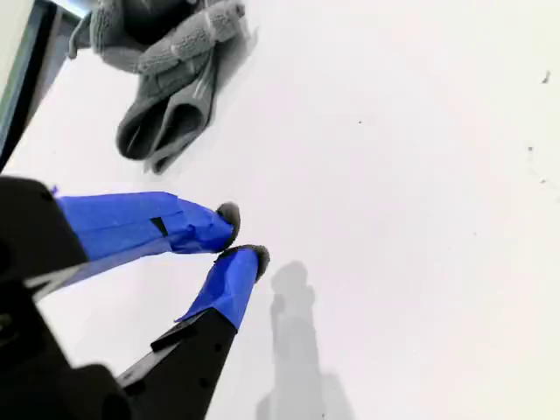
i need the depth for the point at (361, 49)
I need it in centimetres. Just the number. 16.5
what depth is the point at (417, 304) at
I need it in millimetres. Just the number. 123
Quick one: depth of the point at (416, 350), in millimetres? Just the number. 120
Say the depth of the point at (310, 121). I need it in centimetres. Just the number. 17.4
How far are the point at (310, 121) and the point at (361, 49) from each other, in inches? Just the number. 1.4
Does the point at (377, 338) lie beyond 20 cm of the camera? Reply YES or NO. NO
